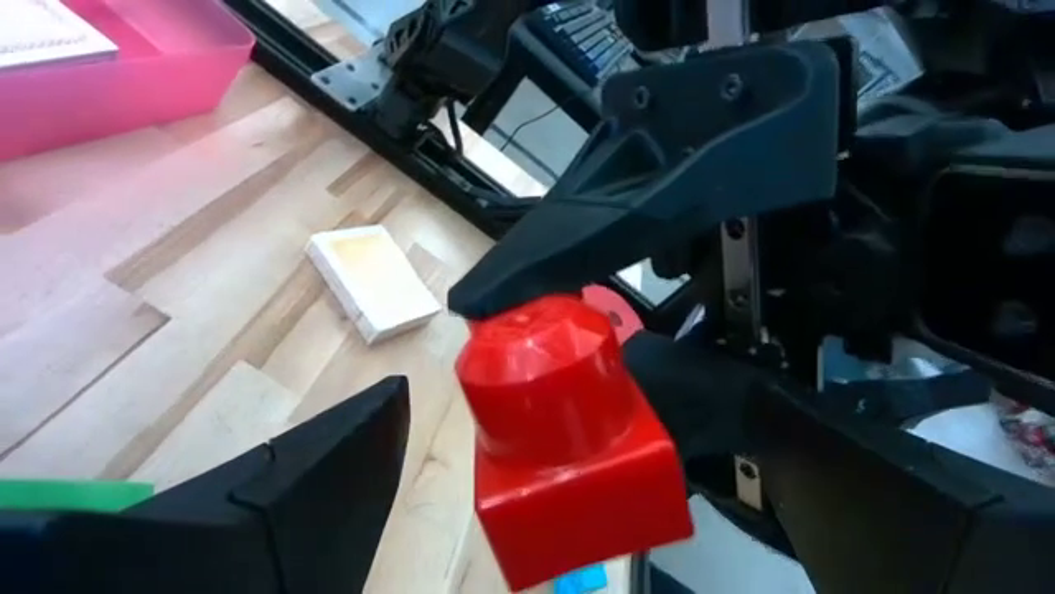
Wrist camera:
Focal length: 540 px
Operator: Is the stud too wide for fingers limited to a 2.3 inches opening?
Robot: No
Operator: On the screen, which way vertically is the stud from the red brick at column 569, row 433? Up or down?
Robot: Up
